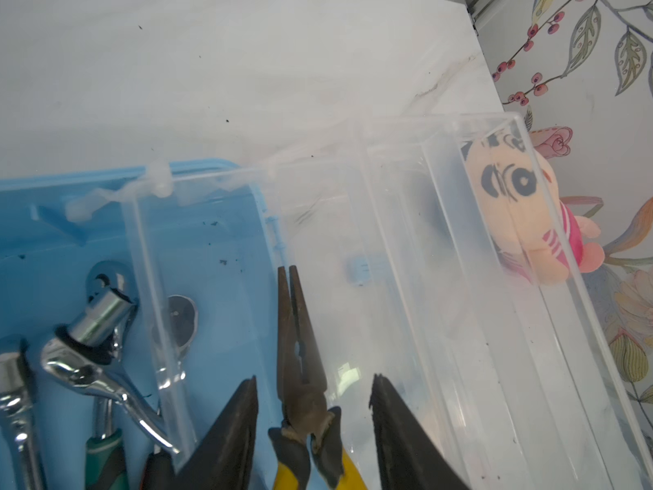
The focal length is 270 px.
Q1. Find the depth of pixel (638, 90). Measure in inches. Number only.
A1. 13.8

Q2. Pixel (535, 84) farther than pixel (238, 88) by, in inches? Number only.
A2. 8.0

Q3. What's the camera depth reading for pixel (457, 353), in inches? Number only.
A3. 11.0

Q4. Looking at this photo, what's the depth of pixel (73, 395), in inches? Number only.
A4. 6.0

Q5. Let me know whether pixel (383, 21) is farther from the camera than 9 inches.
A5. yes

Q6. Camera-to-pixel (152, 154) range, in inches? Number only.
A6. 7.7

